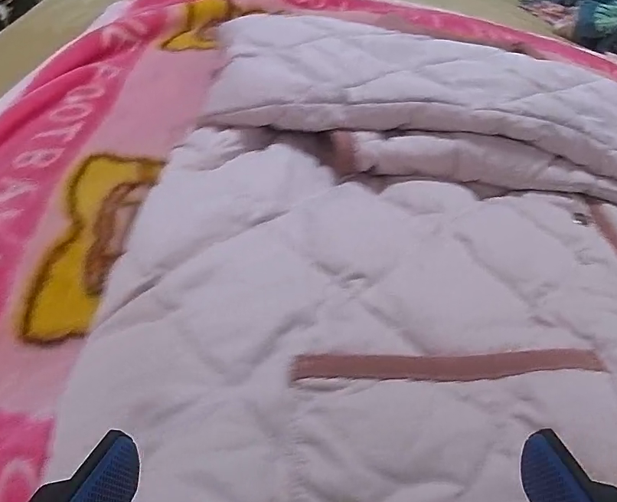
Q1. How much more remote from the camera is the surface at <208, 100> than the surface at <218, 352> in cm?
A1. about 13 centimeters

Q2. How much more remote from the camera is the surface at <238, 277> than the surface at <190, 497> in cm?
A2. about 8 centimeters

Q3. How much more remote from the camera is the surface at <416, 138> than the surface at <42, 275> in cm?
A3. about 5 centimeters

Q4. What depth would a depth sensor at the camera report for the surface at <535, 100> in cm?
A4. about 30 centimeters

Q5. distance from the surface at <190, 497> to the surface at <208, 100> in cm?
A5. about 25 centimeters

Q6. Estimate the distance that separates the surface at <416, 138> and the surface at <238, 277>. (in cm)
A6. about 15 centimeters

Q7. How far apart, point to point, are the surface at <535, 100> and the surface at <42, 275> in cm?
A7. about 34 centimeters

